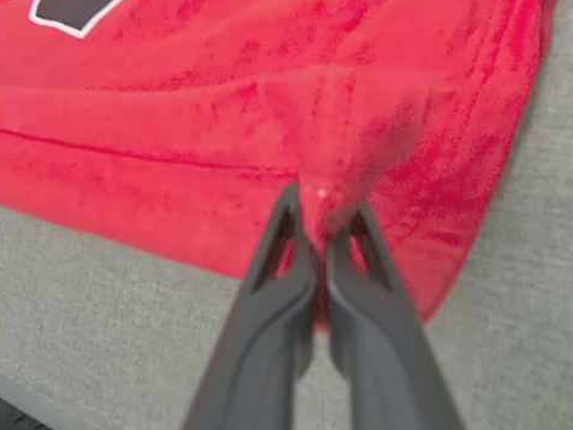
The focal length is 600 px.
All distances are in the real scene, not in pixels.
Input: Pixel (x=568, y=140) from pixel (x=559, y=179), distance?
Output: around 11 millimeters
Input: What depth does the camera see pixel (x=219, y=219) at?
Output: around 185 millimeters
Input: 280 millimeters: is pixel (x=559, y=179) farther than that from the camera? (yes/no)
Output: no
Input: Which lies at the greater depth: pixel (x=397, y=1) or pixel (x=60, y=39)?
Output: pixel (x=60, y=39)
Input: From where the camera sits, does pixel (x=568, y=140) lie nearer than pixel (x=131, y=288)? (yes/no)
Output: yes
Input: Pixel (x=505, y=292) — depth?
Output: around 153 millimeters
